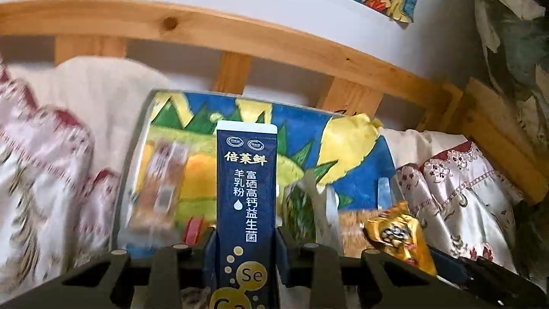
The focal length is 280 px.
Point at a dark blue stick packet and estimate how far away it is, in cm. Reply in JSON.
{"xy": [247, 148], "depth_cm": 18.5}
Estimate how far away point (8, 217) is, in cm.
18.6
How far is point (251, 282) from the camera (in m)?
0.13
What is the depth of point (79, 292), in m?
0.06
